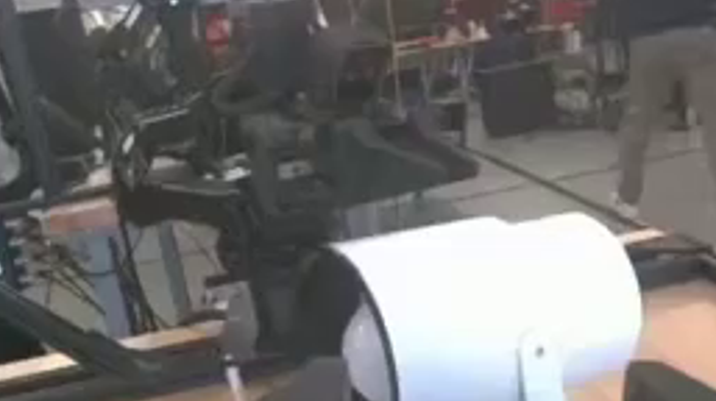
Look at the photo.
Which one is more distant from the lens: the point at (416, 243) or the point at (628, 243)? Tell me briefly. The more distant is the point at (628, 243).
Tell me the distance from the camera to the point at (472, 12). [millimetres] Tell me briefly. About 4512 mm from the camera.
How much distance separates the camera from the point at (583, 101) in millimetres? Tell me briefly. Close to 4589 mm.
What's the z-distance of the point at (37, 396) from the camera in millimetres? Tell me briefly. The depth is 755 mm.
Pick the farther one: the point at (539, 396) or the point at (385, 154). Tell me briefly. The point at (385, 154) lies farther out.
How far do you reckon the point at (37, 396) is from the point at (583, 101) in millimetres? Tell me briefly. 4141 mm or so.
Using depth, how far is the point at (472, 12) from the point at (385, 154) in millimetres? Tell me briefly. That's roughly 4053 mm.
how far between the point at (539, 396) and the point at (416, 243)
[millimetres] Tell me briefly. It comes to 93 mm.
